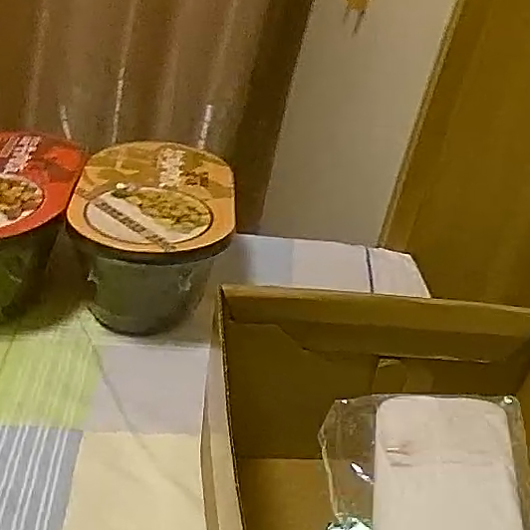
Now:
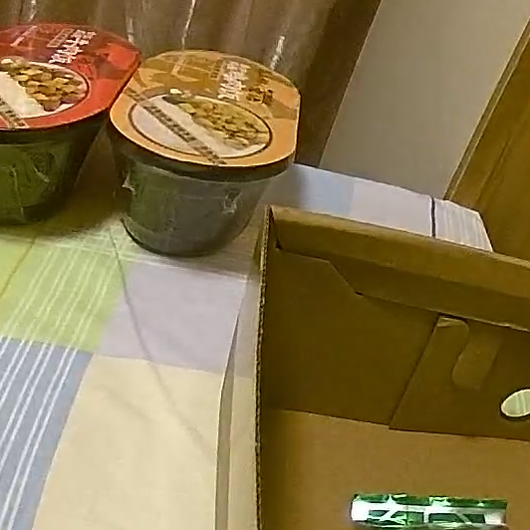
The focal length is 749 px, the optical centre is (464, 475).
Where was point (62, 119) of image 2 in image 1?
[25, 226]
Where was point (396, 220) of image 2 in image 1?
[334, 277]
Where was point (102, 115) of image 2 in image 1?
[60, 217]
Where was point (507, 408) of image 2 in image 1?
hidden
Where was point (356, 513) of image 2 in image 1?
out of view
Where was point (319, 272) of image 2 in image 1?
[270, 335]
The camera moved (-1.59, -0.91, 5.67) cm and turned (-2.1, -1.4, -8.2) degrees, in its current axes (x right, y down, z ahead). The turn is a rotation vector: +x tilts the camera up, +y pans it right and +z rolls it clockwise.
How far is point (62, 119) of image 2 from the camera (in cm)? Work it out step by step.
In image 1: (25, 226)
Lens distortion: too large to triangulate
Depth ≈ 37.2 cm
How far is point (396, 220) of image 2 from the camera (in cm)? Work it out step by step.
In image 1: (334, 277)
Lens distortion: too large to triangulate
Depth ≈ 60.5 cm
